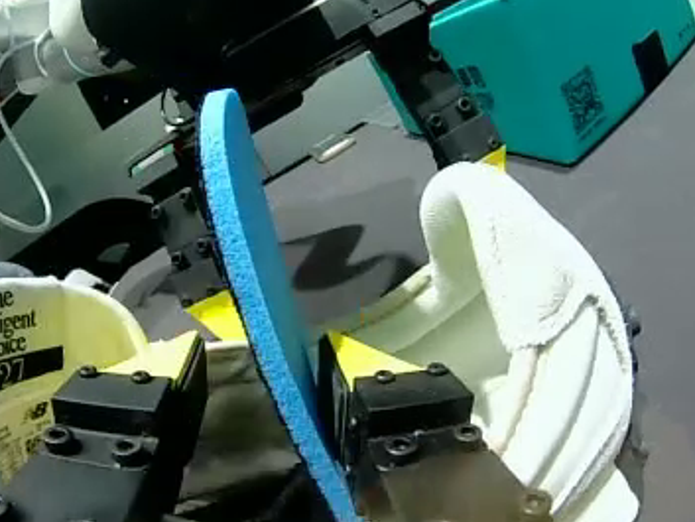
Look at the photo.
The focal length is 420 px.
What's the camera depth reading for pixel <83, 95>? Round it.
Answer:
208 cm
depth check: pixel <479, 44> vs pixel <113, 123>, which is farther
Answer:
pixel <113, 123>
Need the closer of pixel <158, 213> and pixel <138, 312> to the camera.
Answer:
pixel <158, 213>
Which is further off, pixel <278, 158> or pixel <254, 105>?
Answer:
pixel <278, 158>
From pixel <254, 105>, how far is pixel <138, 312>? Round it.
Answer:
51 cm
